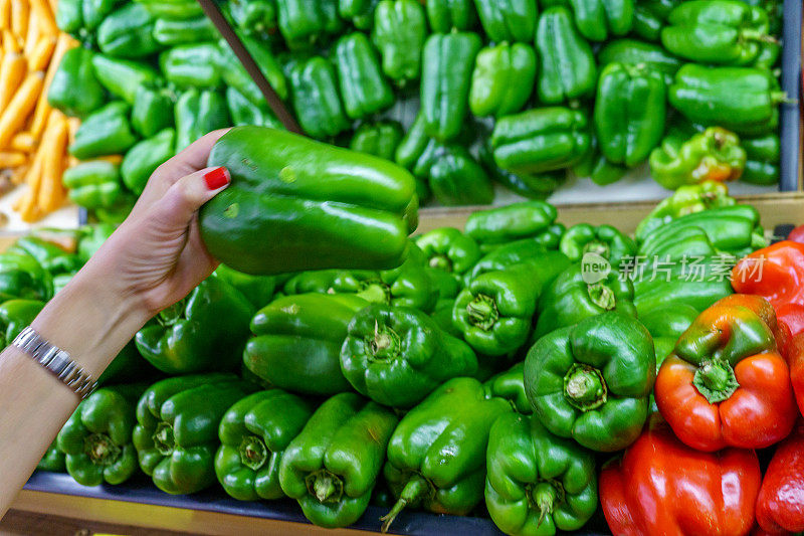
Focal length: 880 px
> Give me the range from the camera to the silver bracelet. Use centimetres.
Approximately 52.5 cm.
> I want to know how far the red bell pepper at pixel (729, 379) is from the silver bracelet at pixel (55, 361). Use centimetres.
39.5 cm or so.
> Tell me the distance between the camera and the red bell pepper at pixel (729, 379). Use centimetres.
Estimated at 50.1 cm.
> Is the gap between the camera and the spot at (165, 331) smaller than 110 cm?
Yes
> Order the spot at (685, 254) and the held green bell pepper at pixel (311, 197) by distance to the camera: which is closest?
The held green bell pepper at pixel (311, 197) is in front.
